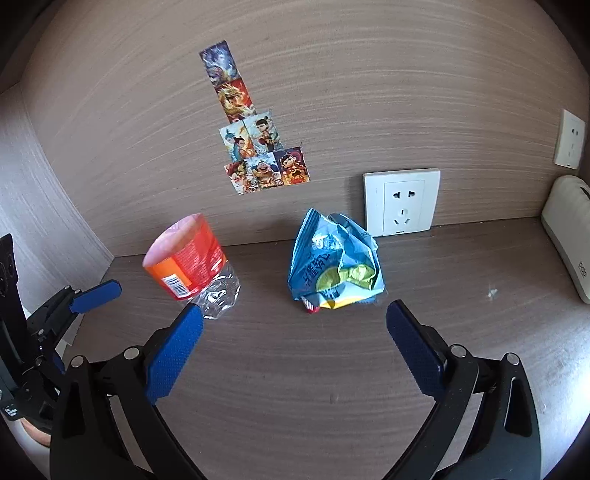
What's the actual width across the blue snack bag @ (335, 262)?
7.5 centimetres
What's nearer the camera in this picture, the white power socket @ (400, 200) or the blue snack bag @ (335, 262)?
The blue snack bag
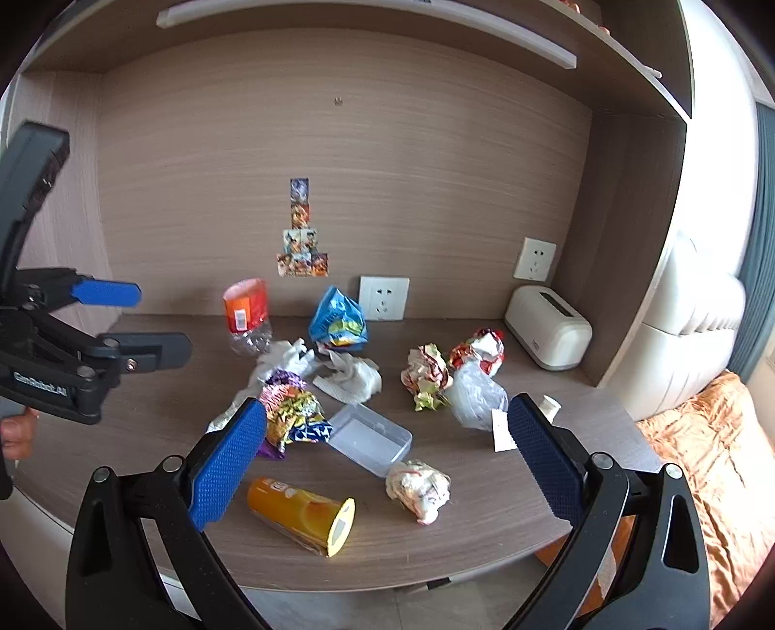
What's the actual width across the blue bag @ (337, 326)?
8.8 centimetres
What's nearer the camera in this picture, the colourful snack wrapper @ (426, 377) or the white toaster @ (550, 329)?
The colourful snack wrapper
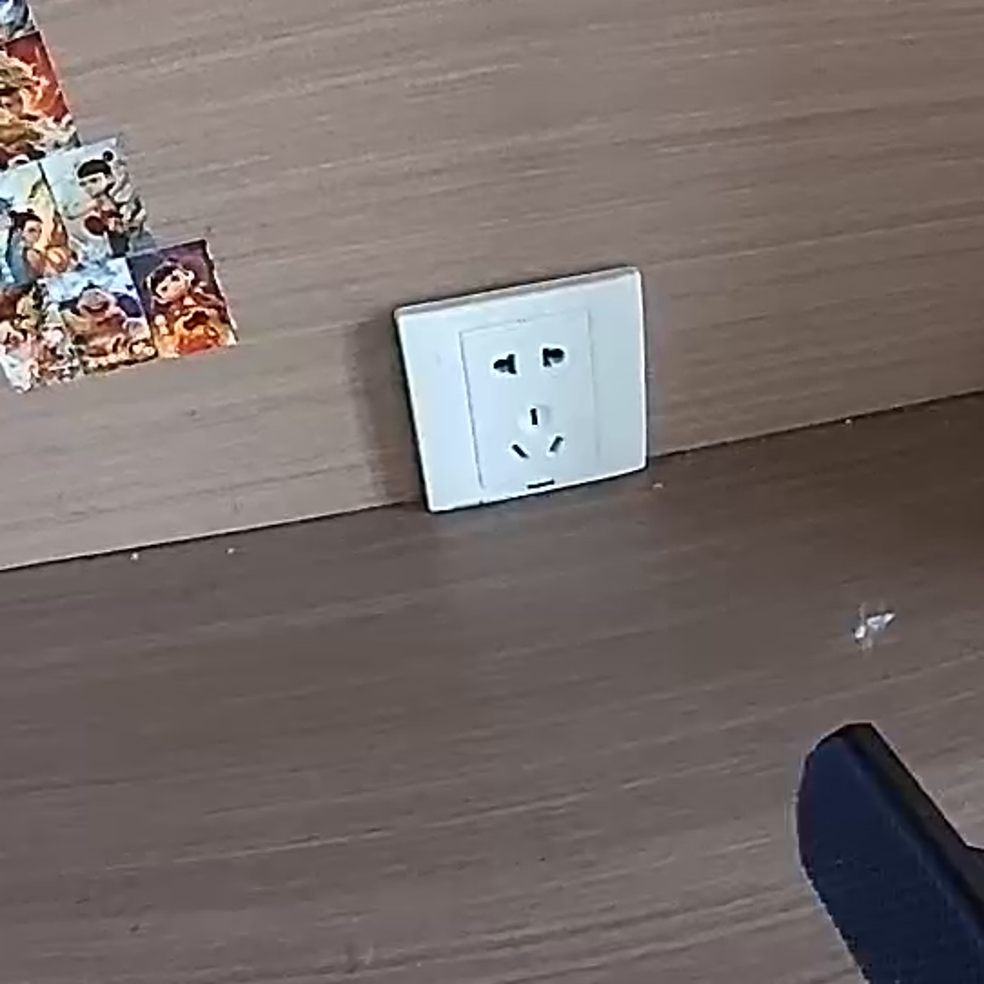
What's the actual width across the white power socket @ (525, 385)?
8.4 centimetres
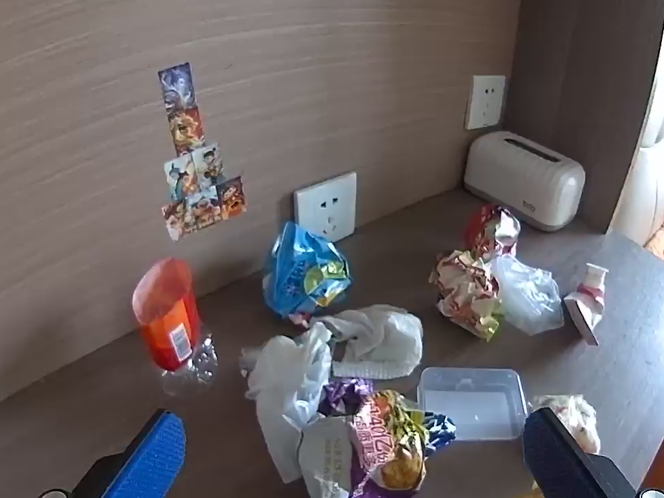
What's the actual width across the blue packet @ (305, 277)?
7.7 centimetres
